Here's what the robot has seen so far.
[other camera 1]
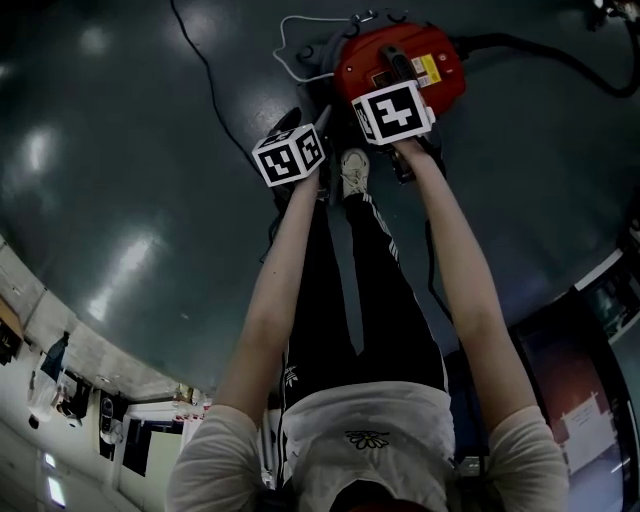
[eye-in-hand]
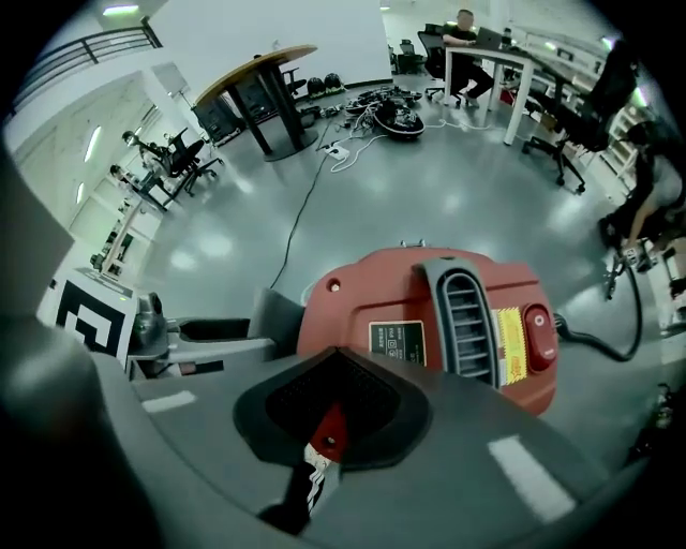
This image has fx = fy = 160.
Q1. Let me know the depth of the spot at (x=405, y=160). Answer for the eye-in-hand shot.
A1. Judging by eye, the spot at (x=405, y=160) is 80.5 centimetres from the camera.

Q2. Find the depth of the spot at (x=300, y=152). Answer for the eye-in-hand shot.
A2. The camera sees the spot at (x=300, y=152) at a depth of 110.9 centimetres.

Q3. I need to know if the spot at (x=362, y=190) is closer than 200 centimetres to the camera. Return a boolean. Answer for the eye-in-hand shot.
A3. true

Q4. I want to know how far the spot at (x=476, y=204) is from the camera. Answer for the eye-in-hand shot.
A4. The spot at (x=476, y=204) appears at a camera distance of 59.2 centimetres.

